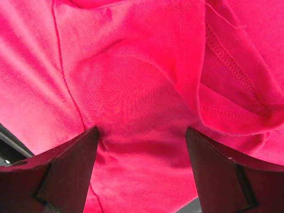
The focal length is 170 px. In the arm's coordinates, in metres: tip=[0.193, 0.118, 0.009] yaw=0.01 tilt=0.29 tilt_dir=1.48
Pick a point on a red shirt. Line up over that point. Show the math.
Red shirt: pixel (137, 88)
Spot straight below the gripper: (141, 130)
Gap right in the picture ≈ -0.003 m
Gap up in the picture ≈ 0.042 m
Picture right, in the arm's axes = (cos(yaw), sin(yaw)) = (cos(0.01), sin(0.01)) = (1.000, 0.010)
Picture up, in the arm's axes = (-sin(yaw), cos(yaw)) = (-0.010, 1.000)
Move = gap right * picture right + gap up * picture up = -0.003 * (1.000, 0.010) + 0.042 * (-0.010, 1.000) = (-0.003, 0.042) m
New position = tip + move = (0.193, 0.118) + (-0.003, 0.042) = (0.190, 0.160) m
Distance to move = sqrt((-0.003)^2 + 0.042^2) = 0.042 m
Lined up before moving (within 0.02 m)? 0.042 >= 0.02, so no
